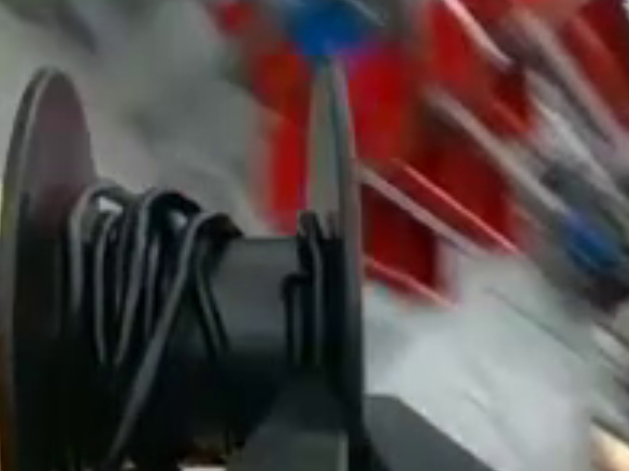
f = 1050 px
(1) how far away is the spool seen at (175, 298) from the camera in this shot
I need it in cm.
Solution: About 11.9 cm
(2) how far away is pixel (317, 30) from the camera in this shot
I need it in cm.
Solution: About 359.2 cm
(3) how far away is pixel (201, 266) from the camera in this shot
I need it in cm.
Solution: About 12.2 cm
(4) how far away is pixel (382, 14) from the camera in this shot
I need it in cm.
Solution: About 353.2 cm
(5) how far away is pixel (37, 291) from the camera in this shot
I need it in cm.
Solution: About 11.7 cm
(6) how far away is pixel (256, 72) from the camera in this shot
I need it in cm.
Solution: About 363.5 cm
